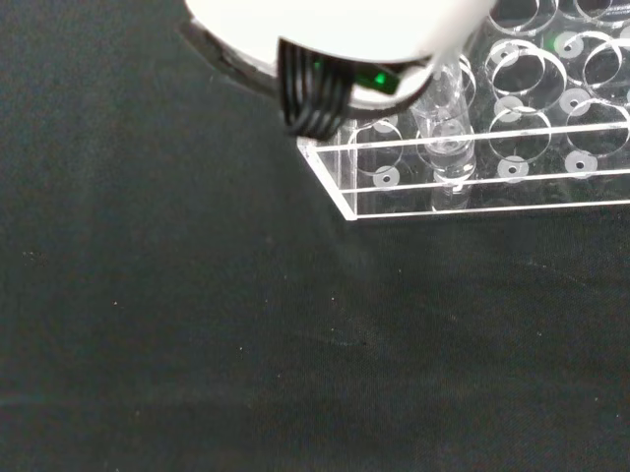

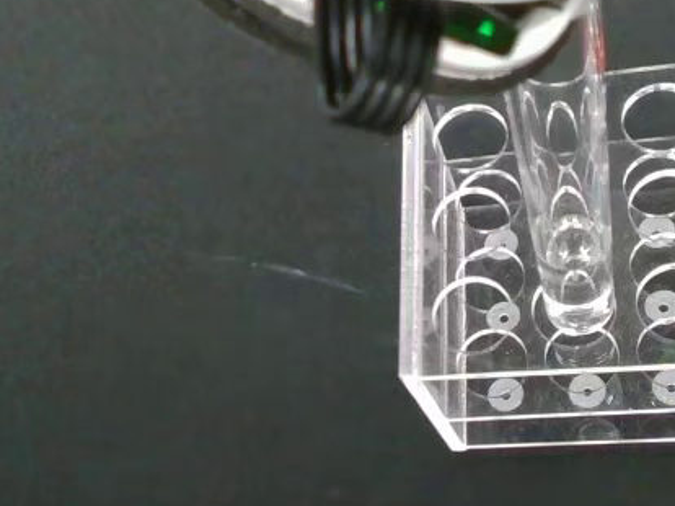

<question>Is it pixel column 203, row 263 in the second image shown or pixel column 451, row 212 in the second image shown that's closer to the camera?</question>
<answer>pixel column 451, row 212 in the second image shown</answer>
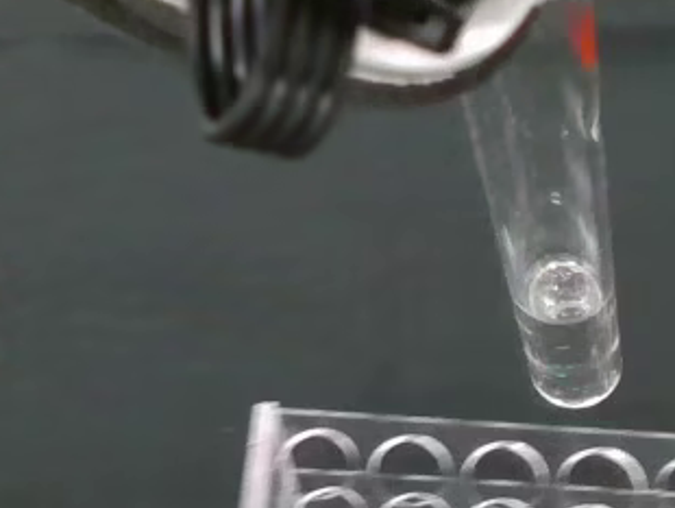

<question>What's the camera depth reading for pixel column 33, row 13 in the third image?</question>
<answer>53.9 centimeters</answer>
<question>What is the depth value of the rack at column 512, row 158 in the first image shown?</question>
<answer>23.3 centimeters</answer>
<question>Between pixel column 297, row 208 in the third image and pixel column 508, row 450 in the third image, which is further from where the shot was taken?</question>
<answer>pixel column 297, row 208 in the third image</answer>
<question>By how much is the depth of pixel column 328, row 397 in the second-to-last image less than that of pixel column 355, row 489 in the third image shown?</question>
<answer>9.2 centimeters</answer>
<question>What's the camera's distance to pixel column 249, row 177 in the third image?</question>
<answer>48.4 centimeters</answer>
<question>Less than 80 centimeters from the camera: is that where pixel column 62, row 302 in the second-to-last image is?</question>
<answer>yes</answer>
